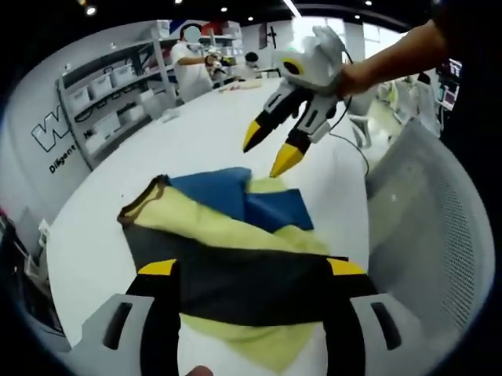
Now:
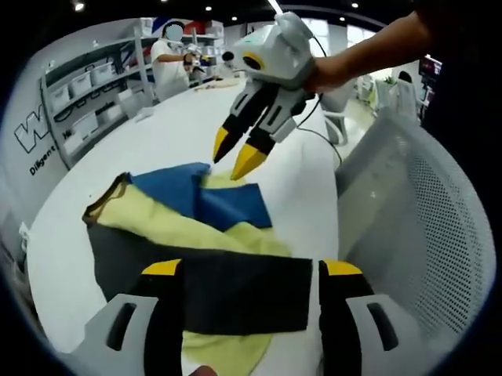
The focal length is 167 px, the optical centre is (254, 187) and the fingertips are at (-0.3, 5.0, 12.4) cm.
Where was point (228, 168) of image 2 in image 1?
[267, 167]
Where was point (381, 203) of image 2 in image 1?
[404, 208]
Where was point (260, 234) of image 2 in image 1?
[304, 235]
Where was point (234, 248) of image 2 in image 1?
[284, 248]
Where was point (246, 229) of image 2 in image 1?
[293, 231]
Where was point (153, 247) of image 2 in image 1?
[202, 249]
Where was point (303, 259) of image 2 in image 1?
[340, 257]
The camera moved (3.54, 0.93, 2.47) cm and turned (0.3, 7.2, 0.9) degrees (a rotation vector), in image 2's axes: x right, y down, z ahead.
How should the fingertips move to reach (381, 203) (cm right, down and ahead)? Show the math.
Same point in image 1: (404, 208)
Lens distortion: too large to triangulate
Depth ≈ 17.9 cm
Right of the camera ≈ 17.5 cm
Down from the camera ≈ 2.2 cm
Offset = (right, down, depth) - fingertips = (17.5, 2.2, 17.9) - (-0.3, 5.0, 12.4) = (17.8, -2.8, 5.5) cm
If I closed now, would that point be between the fingertips? no
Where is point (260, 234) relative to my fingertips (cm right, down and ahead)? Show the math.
Same point in image 1: (304, 235)
Lens distortion: too large to triangulate
Depth ≈ 19.9 cm
Right of the camera ≈ 0.7 cm
Down from the camera ≈ 5.8 cm
Offset = (right, down, depth) - fingertips = (0.7, 5.8, 19.9) - (-0.3, 5.0, 12.4) = (1.0, 0.8, 7.5) cm
If I closed now, would that point be between the fingertips? no
